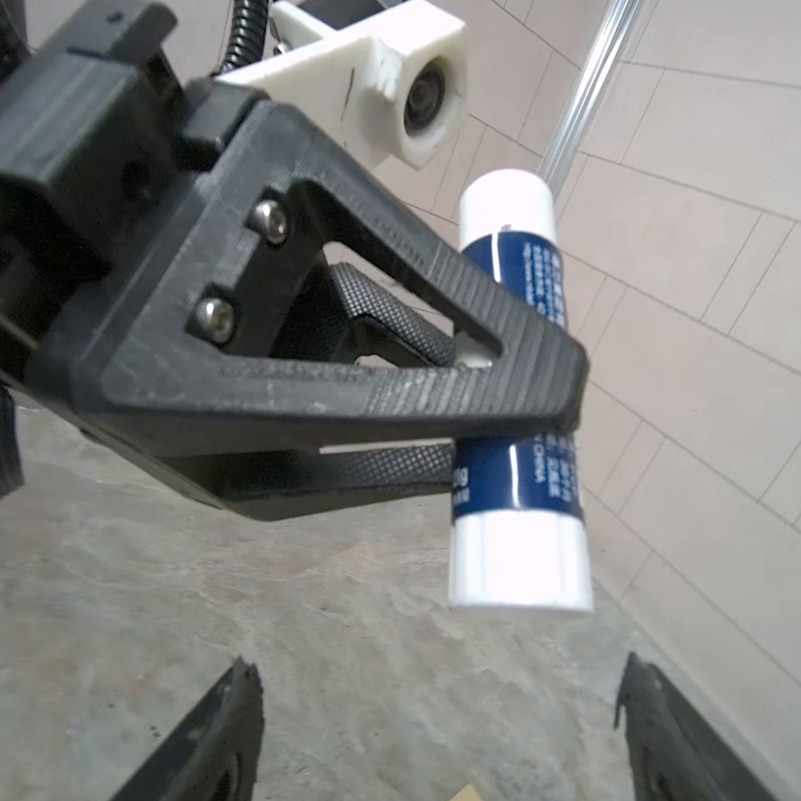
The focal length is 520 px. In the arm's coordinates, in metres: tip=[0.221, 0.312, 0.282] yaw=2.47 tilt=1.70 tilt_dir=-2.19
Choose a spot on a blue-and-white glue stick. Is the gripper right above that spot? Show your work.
Blue-and-white glue stick: at (519, 543)
Going straight down, the gripper lands at: (432, 696)
Error right in the image ≈ 0.003 m
Error up in the image ≈ 0.001 m
Image right, in the arm's axes = (cos(yaw), sin(yaw)) = (cos(2.47), sin(2.47)) = (-0.783, 0.622)
Image up, in the arm's axes = (-sin(yaw), cos(yaw)) = (-0.622, -0.783)
Move = error right * image right + error up * image up = 0.003 * (-0.783, 0.622) + 0.001 * (-0.622, -0.783) = (-0.003, 0.001) m
New position = tip + move = (0.221, 0.312) + (-0.003, 0.001) = (0.218, 0.313) m
Length of the move = sqrt((-0.003)^2 + 0.001^2) = 0.003 m
Lined up (within 0.02 m)? 0.003 < 0.02, so yes
